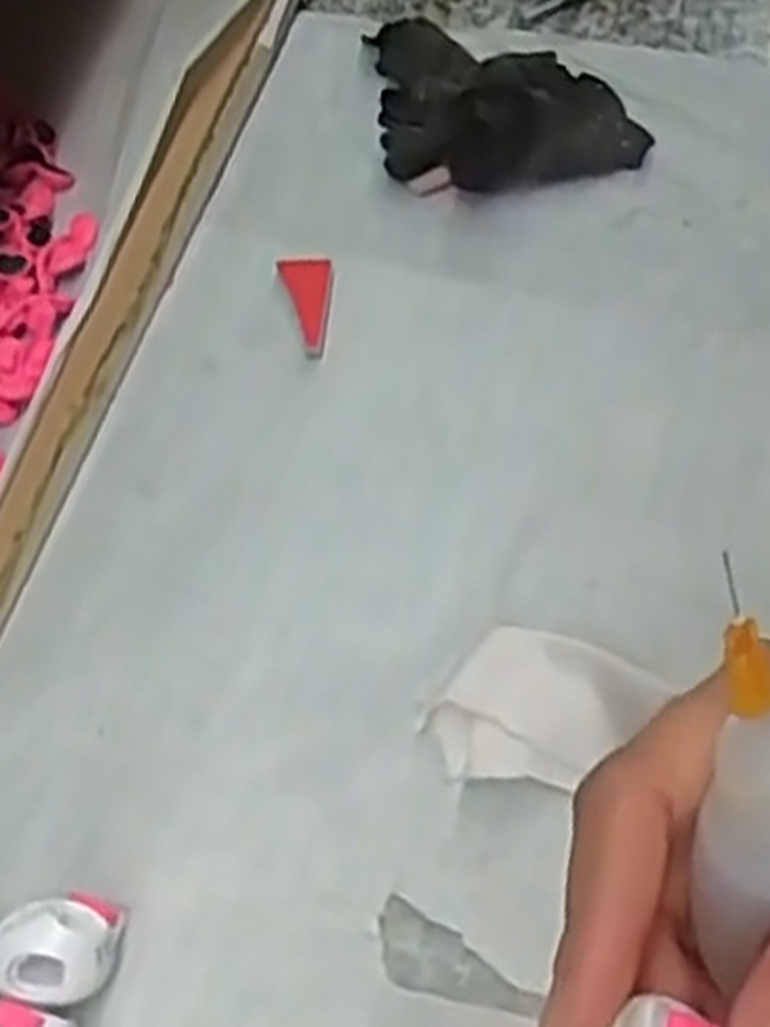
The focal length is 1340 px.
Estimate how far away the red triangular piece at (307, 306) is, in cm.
39.2
